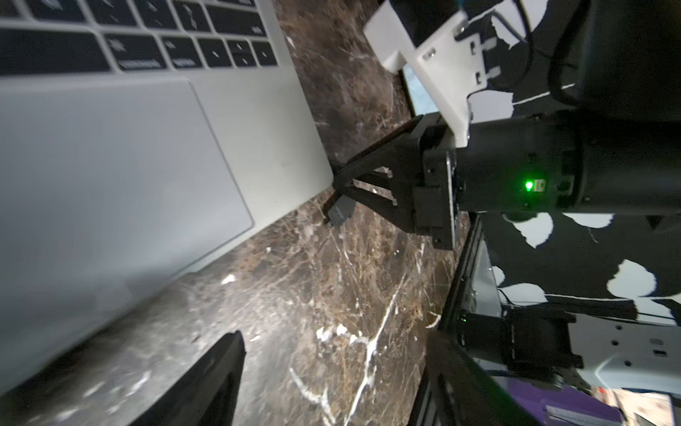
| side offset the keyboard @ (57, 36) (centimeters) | 11.3 left |
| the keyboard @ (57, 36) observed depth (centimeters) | 9.7 |
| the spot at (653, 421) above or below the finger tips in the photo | below |
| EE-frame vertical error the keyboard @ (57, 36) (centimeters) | 10.2 up |
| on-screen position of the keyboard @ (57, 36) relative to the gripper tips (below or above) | above |
